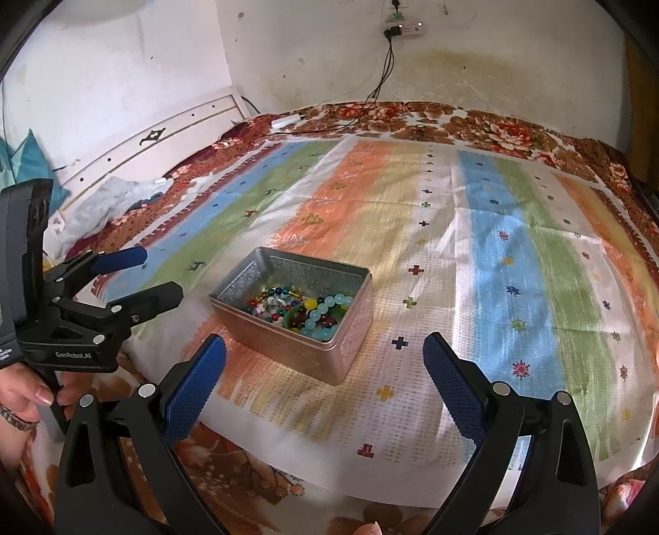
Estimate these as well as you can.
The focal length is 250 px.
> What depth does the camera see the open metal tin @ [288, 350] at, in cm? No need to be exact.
21cm
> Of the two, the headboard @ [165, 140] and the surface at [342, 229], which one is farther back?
the headboard @ [165, 140]
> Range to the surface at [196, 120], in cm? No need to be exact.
98cm
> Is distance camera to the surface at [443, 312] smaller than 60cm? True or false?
true
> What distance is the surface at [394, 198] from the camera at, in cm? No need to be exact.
46cm
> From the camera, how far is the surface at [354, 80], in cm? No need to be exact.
93cm
